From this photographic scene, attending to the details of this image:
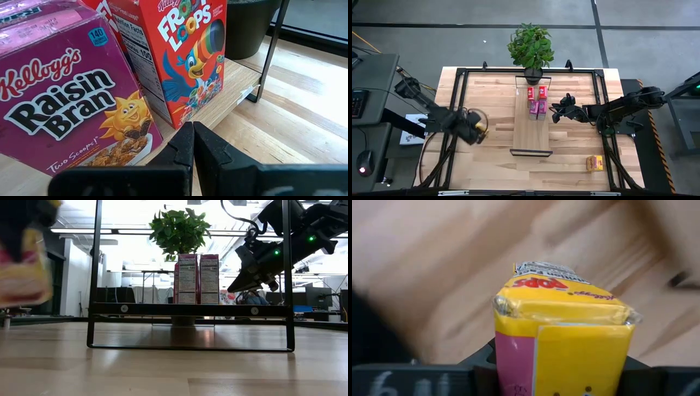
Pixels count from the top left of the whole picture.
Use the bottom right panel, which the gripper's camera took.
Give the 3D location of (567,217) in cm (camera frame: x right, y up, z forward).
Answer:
(4.9, 9.9, 21.2)

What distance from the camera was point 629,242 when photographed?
0.743ft

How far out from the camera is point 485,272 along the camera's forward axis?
0.667 ft

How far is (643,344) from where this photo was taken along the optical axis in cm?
24.2

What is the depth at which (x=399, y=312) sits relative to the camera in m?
0.195

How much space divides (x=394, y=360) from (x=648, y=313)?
31.2 centimetres

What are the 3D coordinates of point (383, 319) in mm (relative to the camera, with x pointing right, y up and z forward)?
(-148, -20, 179)

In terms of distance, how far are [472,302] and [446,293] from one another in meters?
0.031

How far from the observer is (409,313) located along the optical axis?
0.647ft

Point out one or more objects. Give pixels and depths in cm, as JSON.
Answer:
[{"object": "yellow-orange cereal box", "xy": [564, 337], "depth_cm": 4.1}]

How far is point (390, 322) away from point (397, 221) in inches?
4.34

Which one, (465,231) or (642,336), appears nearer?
(465,231)

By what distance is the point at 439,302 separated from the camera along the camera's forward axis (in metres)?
0.199

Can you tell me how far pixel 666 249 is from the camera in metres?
0.234

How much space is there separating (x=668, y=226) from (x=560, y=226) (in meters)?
0.117

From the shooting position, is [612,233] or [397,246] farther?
[612,233]

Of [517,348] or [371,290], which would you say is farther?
[371,290]

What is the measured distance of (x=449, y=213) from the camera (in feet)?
0.630
